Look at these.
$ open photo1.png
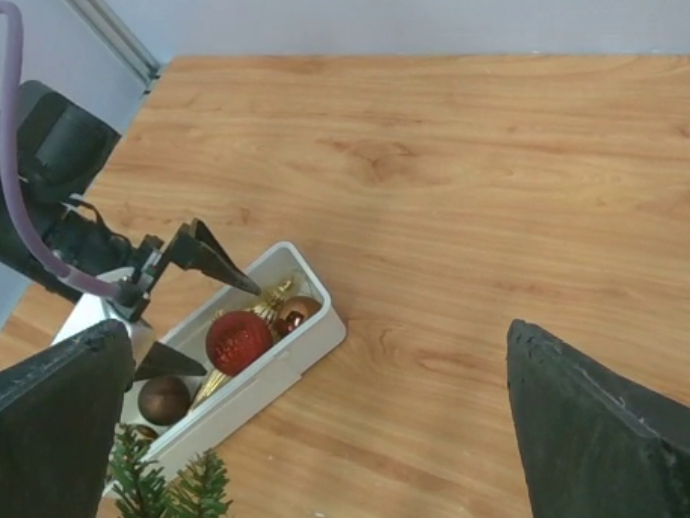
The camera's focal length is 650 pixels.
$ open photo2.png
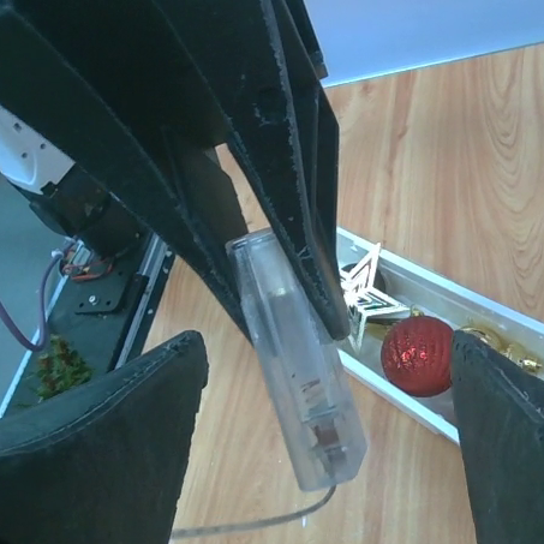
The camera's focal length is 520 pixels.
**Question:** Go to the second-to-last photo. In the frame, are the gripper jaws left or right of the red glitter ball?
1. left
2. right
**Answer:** 2

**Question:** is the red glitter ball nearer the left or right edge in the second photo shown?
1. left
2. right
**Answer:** 2

